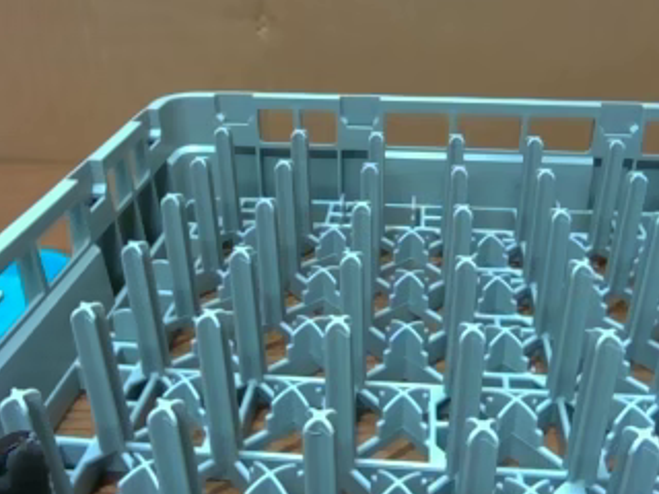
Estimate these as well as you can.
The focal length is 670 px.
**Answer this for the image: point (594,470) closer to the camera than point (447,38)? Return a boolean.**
True

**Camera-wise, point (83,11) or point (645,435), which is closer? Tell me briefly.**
The nearer one is point (645,435).

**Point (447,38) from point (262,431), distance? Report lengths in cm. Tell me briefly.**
36.6 centimeters or so.

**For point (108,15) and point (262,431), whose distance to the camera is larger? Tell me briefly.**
Point (108,15).

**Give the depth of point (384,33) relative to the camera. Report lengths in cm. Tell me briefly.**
Looks like 55.5 centimeters.

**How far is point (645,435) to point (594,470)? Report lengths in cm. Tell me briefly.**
Straight line: 8.2 centimeters.

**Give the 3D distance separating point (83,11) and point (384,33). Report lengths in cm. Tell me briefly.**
About 26.0 centimeters, straight-line.

